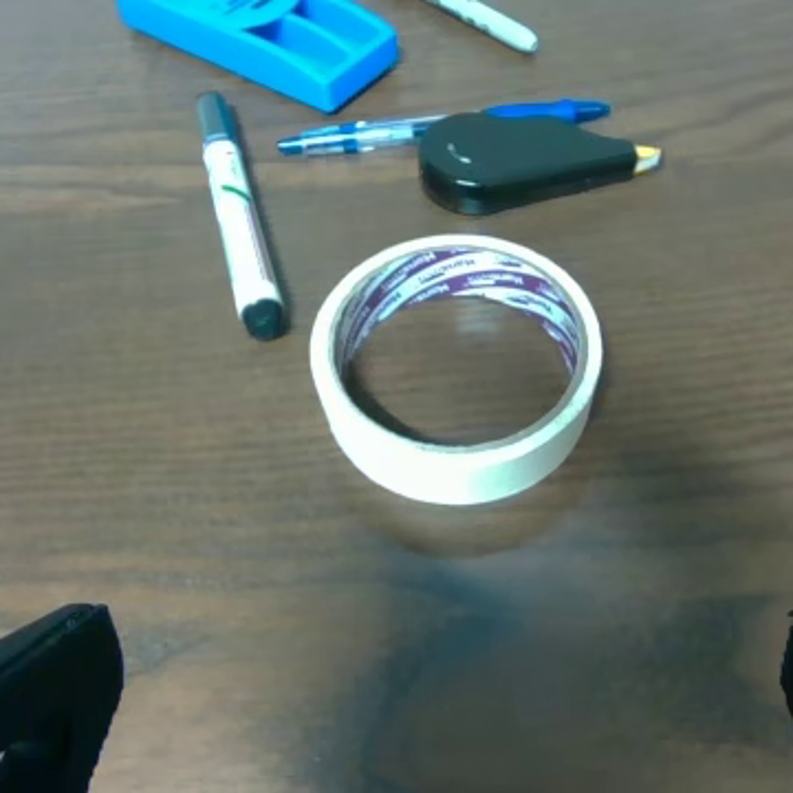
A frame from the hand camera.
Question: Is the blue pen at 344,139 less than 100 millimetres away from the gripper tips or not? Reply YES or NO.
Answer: NO

